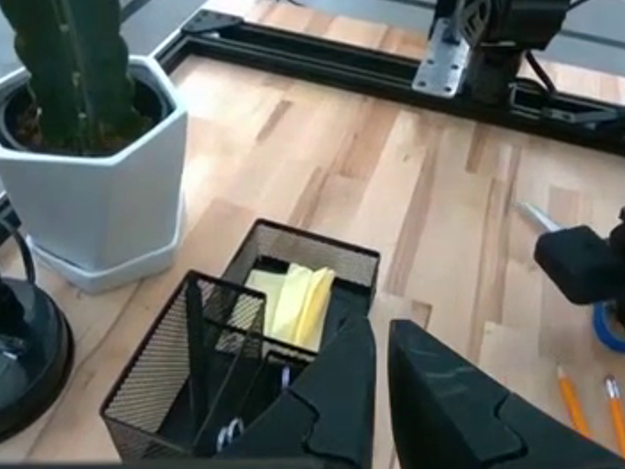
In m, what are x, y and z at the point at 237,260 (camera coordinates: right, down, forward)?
(-0.059, 0.020, 0.455)

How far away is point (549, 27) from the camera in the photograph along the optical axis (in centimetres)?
54.5

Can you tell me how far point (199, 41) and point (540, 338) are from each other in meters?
0.512

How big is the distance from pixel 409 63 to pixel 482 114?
0.366ft

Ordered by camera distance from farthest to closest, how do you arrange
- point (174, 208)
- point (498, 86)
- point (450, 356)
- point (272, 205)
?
point (498, 86), point (272, 205), point (174, 208), point (450, 356)

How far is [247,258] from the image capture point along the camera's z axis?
46.8cm

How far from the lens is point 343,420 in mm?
66

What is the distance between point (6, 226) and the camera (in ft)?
1.517

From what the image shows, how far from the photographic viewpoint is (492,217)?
54.5 cm

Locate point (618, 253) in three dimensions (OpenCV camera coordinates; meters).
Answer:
(0.214, 0.013, 0.393)

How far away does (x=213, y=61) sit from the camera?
2.312 ft

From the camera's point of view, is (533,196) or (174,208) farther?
(533,196)

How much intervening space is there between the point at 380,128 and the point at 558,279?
296mm

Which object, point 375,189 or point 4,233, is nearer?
point 4,233

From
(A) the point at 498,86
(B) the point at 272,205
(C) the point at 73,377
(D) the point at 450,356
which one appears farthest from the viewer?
(A) the point at 498,86

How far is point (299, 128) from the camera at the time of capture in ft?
2.043

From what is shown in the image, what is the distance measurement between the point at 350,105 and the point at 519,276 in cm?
28.0

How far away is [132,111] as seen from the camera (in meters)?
0.412

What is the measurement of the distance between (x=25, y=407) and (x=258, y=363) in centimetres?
15.0

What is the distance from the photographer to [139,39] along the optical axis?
7.467ft

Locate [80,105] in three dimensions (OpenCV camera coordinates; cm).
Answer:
(-14.6, -8.1, 36.9)

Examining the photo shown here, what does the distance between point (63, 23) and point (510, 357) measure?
0.380 metres

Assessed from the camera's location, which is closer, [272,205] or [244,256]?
[244,256]
